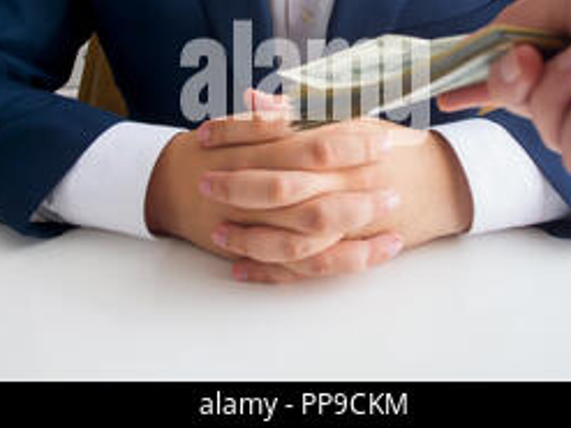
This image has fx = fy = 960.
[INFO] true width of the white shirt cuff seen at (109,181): 7.5 cm.
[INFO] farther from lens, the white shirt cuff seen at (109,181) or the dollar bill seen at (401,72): The white shirt cuff.
